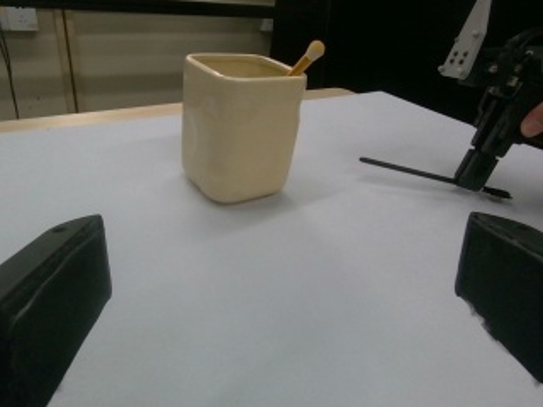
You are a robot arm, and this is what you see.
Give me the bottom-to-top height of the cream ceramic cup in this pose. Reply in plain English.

It stands 110 mm high.

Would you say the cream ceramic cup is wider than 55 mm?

Yep

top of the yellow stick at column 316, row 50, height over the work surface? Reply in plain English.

It reaches 132 mm.

